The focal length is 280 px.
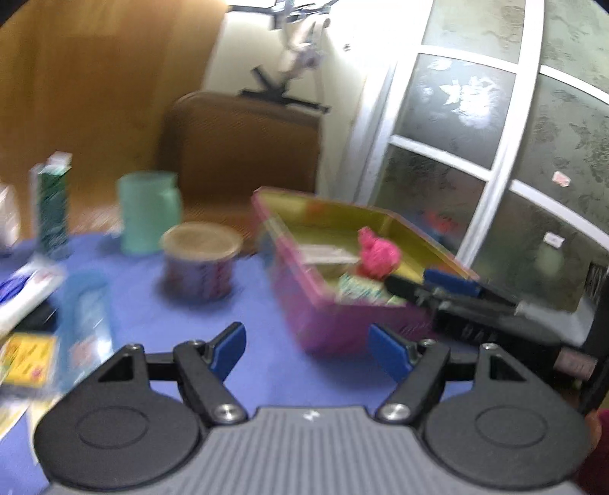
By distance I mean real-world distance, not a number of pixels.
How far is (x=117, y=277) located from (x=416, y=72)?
2.552 ft

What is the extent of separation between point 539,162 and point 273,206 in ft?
1.748

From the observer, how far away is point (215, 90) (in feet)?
1.396

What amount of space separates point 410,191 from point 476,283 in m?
0.485

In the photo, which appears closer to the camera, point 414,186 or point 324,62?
point 324,62

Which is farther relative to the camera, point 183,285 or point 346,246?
point 346,246

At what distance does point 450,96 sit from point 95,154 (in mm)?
746

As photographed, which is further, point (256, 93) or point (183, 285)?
point (256, 93)

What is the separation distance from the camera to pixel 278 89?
1.637ft

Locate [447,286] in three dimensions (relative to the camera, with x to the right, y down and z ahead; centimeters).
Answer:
(12.9, 2.3, 24.7)

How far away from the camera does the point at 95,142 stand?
0.329m

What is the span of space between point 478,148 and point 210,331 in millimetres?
623

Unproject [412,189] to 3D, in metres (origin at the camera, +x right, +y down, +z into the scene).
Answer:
(0.250, -0.179, 0.661)

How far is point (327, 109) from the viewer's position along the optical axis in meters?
0.609

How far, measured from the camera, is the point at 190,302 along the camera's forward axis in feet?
0.914

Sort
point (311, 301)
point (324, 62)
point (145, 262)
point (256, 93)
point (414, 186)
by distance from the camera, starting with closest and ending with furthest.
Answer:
point (311, 301), point (145, 262), point (256, 93), point (324, 62), point (414, 186)

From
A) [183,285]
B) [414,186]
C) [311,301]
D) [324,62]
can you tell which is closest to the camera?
[311,301]

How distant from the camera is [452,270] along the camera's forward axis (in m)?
0.453

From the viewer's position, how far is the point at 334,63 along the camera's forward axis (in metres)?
0.549

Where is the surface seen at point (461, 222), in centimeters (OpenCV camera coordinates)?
(34.0, -8.9, 57.9)

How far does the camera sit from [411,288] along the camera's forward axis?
210 millimetres

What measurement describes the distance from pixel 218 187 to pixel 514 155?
579 millimetres

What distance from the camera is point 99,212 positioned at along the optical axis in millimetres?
377
